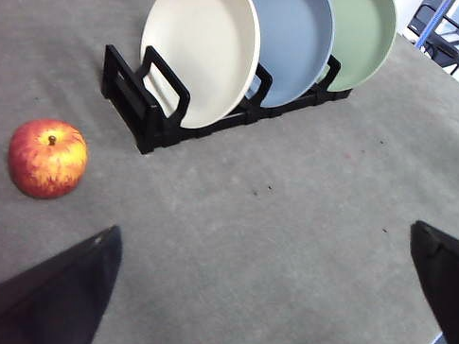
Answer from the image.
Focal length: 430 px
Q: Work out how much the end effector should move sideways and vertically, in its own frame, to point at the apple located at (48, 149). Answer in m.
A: Left 0.208 metres, then down 0.071 metres
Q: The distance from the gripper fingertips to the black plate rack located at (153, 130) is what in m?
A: Approximately 0.409 metres
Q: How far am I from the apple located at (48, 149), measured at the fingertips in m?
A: Approximately 0.348 metres
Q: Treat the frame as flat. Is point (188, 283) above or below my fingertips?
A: Below
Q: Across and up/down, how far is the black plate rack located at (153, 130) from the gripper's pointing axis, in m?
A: Left 0.136 metres, then down 0.086 metres
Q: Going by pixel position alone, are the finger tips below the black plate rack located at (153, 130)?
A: Yes
